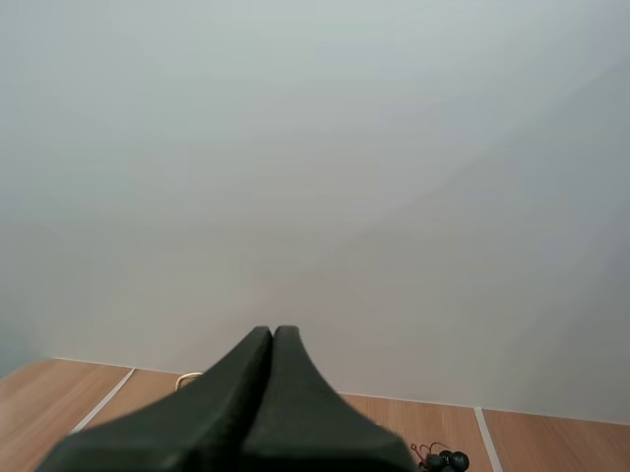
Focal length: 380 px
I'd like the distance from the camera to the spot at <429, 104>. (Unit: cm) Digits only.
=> 48.3
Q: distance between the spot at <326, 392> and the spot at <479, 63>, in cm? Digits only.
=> 49.5
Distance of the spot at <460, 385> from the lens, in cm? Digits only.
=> 61.3
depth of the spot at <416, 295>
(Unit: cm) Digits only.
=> 57.5
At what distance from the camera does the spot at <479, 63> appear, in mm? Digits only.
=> 458
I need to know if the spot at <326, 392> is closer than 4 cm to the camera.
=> No.
